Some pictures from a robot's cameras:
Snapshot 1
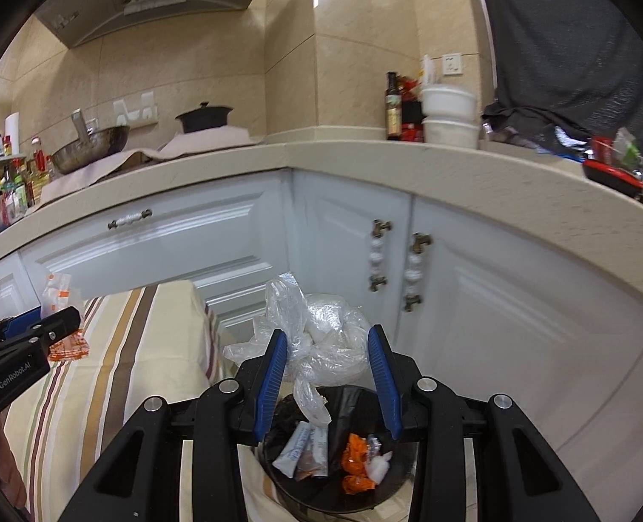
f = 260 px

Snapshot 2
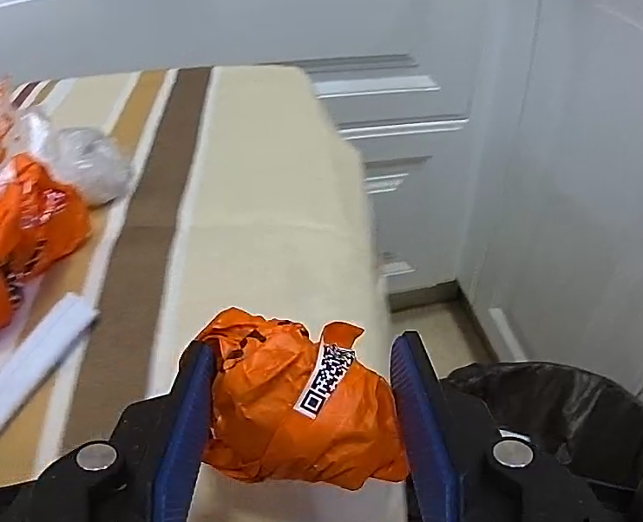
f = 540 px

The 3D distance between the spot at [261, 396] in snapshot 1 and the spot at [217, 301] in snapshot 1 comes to 69.2 cm.
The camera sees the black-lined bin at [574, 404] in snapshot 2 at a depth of 46.0 cm.
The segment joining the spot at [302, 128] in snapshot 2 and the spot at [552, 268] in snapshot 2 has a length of 43.5 cm.
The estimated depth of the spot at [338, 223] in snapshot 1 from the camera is 53.3 cm.
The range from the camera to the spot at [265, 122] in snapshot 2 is 33.9 cm.
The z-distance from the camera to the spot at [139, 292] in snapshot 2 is 22.2 cm.
